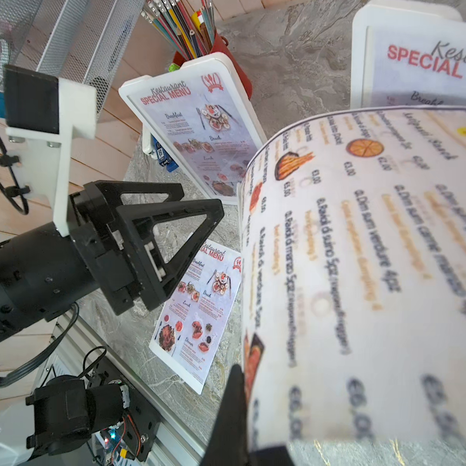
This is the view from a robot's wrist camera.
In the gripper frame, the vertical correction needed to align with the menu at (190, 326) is 9.7 in down.
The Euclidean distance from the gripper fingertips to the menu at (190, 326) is 14.8 in.
